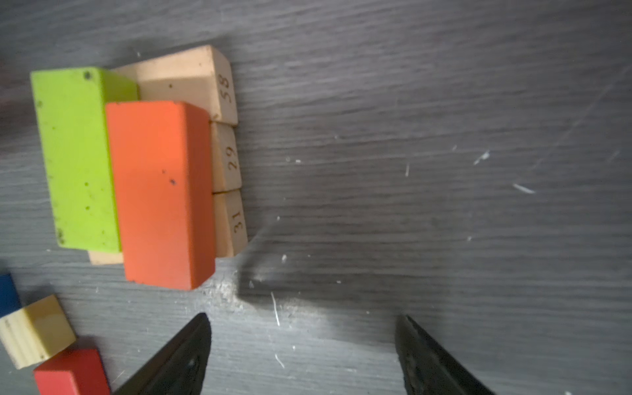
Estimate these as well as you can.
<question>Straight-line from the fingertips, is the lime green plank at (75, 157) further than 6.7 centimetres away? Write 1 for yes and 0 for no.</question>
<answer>1</answer>
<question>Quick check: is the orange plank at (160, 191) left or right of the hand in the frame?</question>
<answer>left</answer>
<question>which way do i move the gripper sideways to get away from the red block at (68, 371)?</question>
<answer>right</answer>
